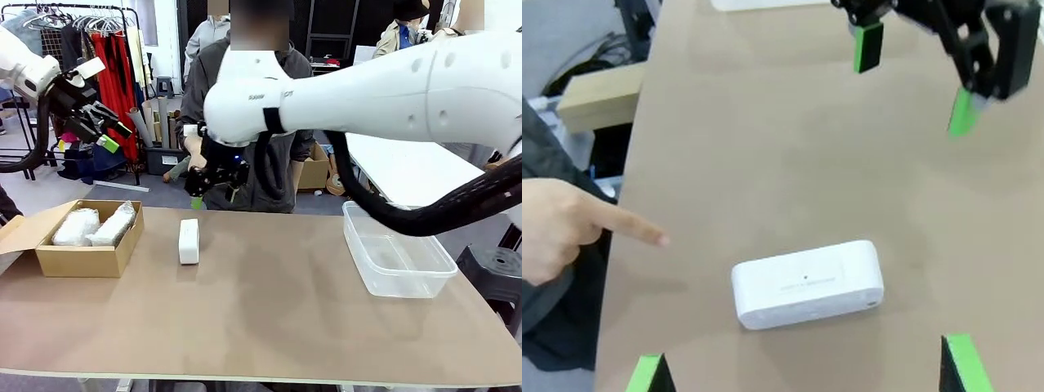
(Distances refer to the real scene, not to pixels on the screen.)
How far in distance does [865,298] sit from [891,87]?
12.15 inches

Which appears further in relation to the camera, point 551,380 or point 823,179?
point 551,380

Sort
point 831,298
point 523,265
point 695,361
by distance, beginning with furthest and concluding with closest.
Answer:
point 695,361 > point 831,298 > point 523,265

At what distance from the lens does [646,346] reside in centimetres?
48.2

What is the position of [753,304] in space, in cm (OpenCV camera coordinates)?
(-2.6, 9.4, 42.0)

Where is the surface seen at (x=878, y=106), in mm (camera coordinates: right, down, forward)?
(121, -115, 610)

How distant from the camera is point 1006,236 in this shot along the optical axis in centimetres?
49.5

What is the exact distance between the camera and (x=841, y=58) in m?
0.661

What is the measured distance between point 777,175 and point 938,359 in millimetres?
274

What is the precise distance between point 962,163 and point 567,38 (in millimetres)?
2299

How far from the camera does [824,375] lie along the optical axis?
44.7cm

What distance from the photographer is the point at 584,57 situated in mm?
2152

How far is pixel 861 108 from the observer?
1.999 feet

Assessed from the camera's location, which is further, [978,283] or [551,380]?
[551,380]

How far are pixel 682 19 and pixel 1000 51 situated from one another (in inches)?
24.19

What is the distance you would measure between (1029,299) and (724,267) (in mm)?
325

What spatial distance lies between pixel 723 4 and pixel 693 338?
506 mm

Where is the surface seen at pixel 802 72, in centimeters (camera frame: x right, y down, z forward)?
(2.5, -16.9, 65.6)

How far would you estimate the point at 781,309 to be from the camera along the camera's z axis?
1.394 ft

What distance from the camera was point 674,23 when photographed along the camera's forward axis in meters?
0.750

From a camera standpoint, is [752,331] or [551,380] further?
[551,380]

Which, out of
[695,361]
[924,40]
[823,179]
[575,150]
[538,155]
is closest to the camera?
[695,361]

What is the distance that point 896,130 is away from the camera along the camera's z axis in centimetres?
58.6
